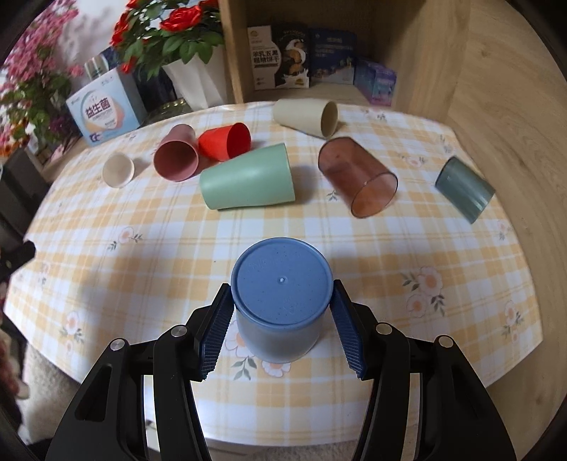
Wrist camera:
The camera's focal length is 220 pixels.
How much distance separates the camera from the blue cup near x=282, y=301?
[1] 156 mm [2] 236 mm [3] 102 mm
[3]

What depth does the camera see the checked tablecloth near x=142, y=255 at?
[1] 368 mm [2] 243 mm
[2]

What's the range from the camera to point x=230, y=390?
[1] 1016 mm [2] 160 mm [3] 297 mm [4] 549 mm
[2]

